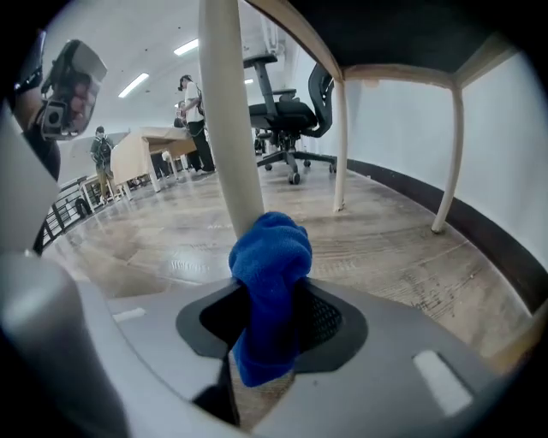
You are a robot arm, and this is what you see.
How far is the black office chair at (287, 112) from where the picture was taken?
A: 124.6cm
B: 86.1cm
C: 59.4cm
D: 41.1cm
C

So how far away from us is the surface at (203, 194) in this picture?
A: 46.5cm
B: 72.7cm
B

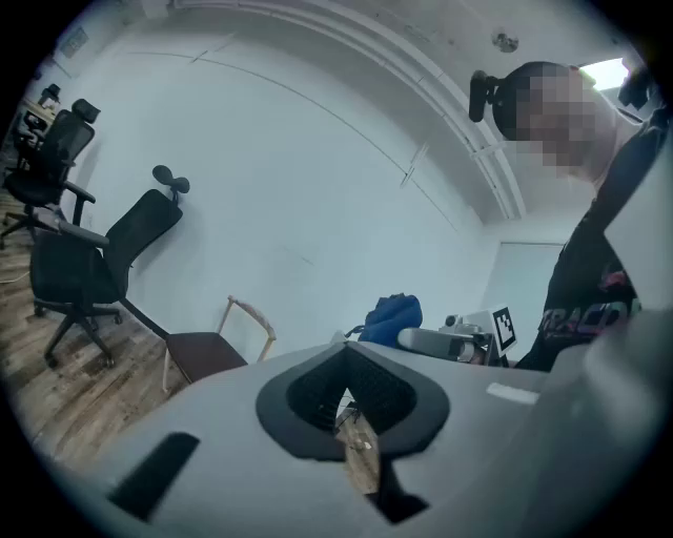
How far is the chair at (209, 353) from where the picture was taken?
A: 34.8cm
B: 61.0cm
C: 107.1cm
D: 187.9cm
B

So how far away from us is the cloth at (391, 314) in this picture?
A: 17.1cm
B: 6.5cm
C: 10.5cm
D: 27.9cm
A

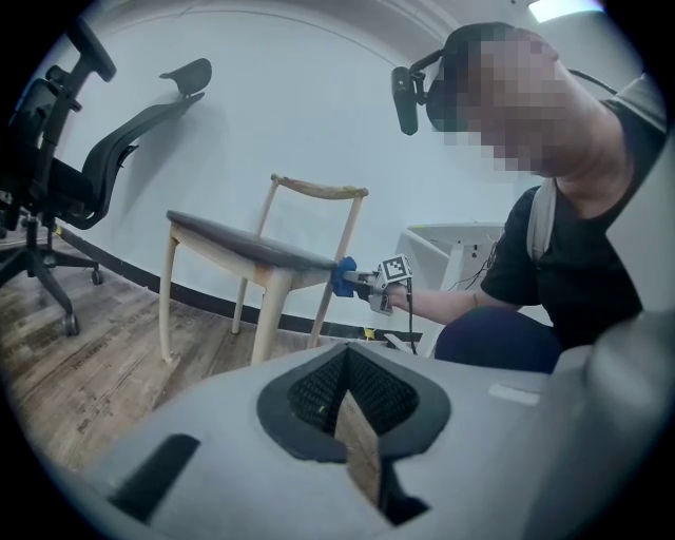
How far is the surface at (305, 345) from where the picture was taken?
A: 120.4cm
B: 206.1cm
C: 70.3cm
C

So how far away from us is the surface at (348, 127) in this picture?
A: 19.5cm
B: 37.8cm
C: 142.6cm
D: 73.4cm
D

